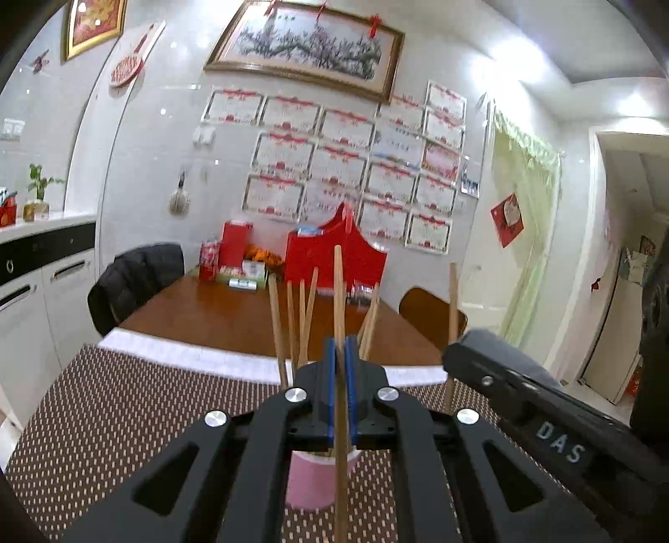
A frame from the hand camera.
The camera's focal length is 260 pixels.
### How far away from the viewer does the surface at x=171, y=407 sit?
Around 11.1 inches

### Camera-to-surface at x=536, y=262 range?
Around 65.6 inches

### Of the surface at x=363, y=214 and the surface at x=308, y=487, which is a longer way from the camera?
The surface at x=363, y=214

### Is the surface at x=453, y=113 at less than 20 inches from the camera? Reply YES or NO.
NO

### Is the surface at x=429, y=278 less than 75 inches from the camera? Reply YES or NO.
YES

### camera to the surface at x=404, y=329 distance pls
Around 32.4 inches

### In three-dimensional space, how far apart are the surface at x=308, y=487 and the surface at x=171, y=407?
Around 9.2 inches

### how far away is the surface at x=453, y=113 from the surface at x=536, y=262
Around 53.9 inches

